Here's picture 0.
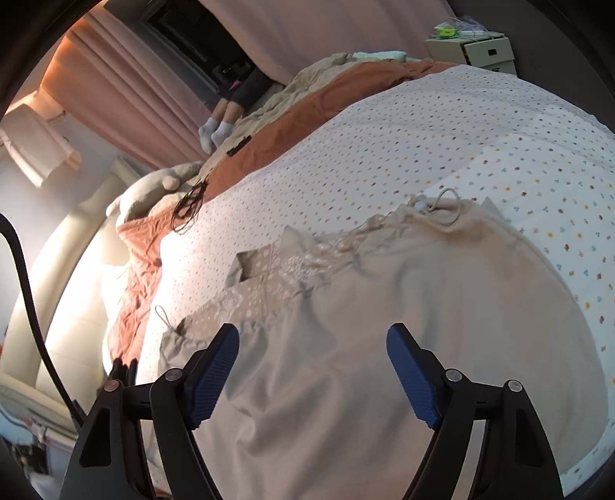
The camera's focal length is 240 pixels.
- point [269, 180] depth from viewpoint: 631 millimeters
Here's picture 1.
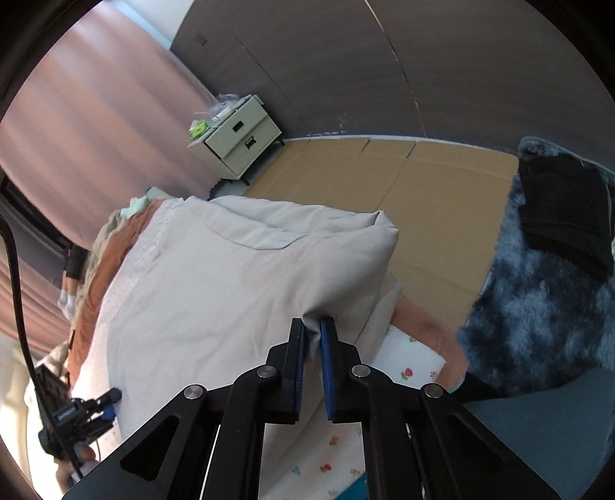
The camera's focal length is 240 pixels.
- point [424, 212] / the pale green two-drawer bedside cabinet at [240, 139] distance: 1082 millimeters
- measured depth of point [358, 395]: 72 millimeters
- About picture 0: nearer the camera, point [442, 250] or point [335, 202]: point [442, 250]
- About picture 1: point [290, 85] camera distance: 965 millimeters
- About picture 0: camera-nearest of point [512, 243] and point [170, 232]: point [512, 243]
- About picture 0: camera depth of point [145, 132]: 1188 millimeters
